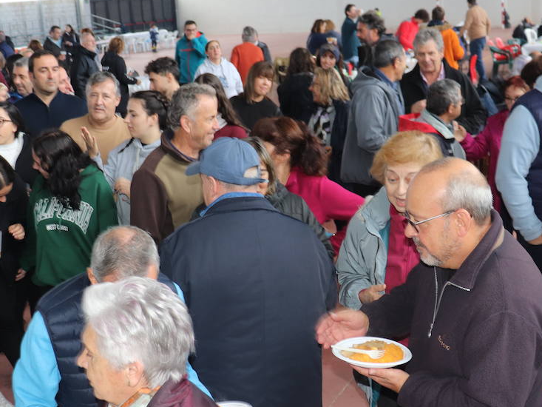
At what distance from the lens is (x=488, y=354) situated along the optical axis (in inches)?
76.4

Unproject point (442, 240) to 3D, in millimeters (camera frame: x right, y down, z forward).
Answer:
(459, 98, 2064)

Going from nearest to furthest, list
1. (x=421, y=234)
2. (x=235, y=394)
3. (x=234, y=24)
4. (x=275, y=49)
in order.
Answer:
(x=421, y=234) → (x=235, y=394) → (x=275, y=49) → (x=234, y=24)

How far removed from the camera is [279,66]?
402 inches

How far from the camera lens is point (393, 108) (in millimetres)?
4986

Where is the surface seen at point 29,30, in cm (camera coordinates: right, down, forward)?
(-859, -613, 2783)

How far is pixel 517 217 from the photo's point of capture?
3935 millimetres

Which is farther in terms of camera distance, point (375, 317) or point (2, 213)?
point (2, 213)

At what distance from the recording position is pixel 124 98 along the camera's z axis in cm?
926

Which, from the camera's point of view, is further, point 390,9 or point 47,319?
point 390,9

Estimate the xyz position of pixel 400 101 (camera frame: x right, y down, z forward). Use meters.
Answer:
(0.86, -0.68, 5.18)

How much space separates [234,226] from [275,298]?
0.28 metres

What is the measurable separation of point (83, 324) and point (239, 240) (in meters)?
0.57

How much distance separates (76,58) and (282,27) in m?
23.0

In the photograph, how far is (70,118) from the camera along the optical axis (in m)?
5.37

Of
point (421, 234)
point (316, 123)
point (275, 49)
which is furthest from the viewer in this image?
point (275, 49)

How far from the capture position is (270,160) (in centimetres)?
332

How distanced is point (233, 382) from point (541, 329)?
1.05 metres

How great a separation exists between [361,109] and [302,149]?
3.99ft

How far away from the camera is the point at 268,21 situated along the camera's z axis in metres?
31.7

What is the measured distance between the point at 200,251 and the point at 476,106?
4008mm

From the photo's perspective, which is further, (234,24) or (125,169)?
(234,24)

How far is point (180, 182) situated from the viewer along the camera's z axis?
3.71 meters
